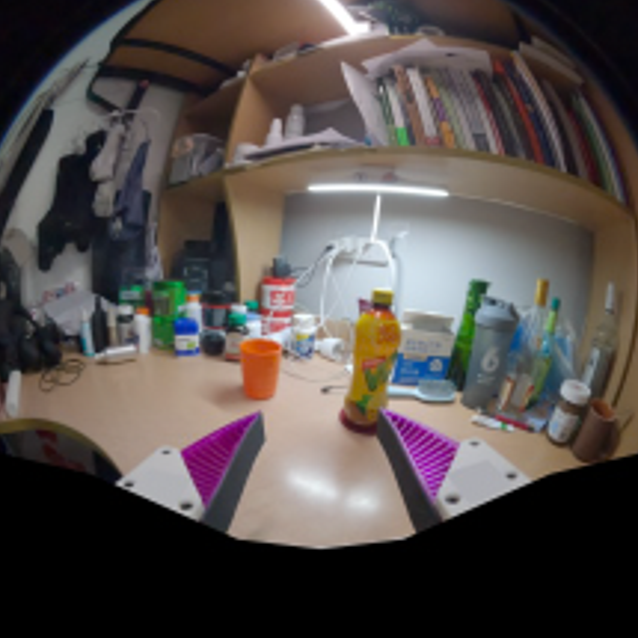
- Tell me how far into the scene the orange cup at pixel (262, 366) sits, measured from the camera. Tell me briefly.
- 16.5 inches, roughly.
- Could you work out the distance between the orange cup at pixel (262, 366) and the green cap at pixel (238, 321)? Tell me briefly.
- It comes to 7.2 inches.
- If you stretched a string from the spot at pixel (111, 238) straight to the light wooden desk at pixel (301, 458), how long would it be? Tell me briefly.
- Roughly 32.0 inches.
- How far off is the spot at pixel (108, 324) from whoever took this picture? Tell me briefly.
- Close to 18.5 inches.
- Report the depth value at the green cap at pixel (238, 321). Tell me briefly.
- It's about 22.1 inches away.
- What's the distance from my viewpoint to the spot at pixel (381, 123)? Tell me briefly.
- The spot at pixel (381, 123) sits about 15.8 inches away.
- Can you measure the spot at pixel (381, 123) to the spot at pixel (197, 197)? Tell me briefly.
- Roughly 28.9 inches in a straight line.
